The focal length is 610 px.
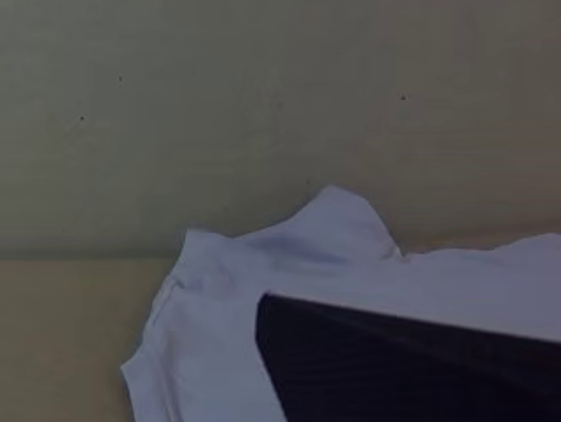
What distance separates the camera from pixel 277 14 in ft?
1.840

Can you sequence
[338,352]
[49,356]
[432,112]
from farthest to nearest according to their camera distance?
[432,112]
[49,356]
[338,352]

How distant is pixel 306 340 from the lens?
95 mm

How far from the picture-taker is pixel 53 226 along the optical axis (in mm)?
553

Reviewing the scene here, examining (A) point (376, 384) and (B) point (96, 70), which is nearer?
(A) point (376, 384)

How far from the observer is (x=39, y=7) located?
1.606 ft

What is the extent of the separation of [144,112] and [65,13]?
0.118 meters

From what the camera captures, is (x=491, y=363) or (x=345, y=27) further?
(x=345, y=27)

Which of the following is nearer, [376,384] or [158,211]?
[376,384]

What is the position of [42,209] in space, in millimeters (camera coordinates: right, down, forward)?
(-225, 0, 545)

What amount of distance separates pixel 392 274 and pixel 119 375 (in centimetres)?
26.9

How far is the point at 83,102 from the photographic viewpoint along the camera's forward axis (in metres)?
0.528

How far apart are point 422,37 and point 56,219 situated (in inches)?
16.52

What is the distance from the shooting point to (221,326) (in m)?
0.404

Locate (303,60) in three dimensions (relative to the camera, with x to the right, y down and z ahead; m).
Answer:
(0.026, -0.144, 0.582)

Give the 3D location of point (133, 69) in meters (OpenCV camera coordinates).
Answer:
(-0.132, -0.130, 0.534)

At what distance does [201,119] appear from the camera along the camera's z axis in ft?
1.862

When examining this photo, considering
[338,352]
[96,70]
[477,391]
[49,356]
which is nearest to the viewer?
[477,391]

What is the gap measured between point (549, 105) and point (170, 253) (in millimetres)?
490

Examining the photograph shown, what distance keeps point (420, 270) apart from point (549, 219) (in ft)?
1.020

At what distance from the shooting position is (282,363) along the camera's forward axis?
0.103m

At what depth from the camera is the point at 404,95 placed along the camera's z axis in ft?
2.055

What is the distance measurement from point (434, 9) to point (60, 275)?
0.460m
